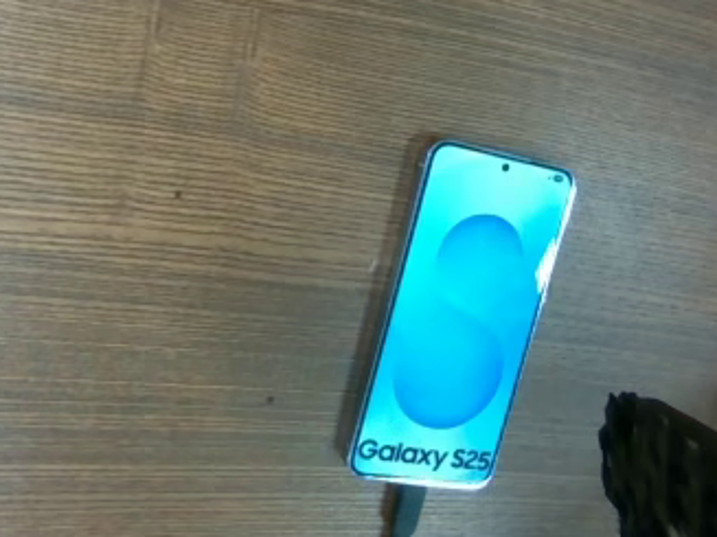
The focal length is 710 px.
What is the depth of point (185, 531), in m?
0.291
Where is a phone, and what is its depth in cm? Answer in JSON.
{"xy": [492, 207], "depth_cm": 29.5}
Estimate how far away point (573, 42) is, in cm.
30.4
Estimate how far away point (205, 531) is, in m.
0.293
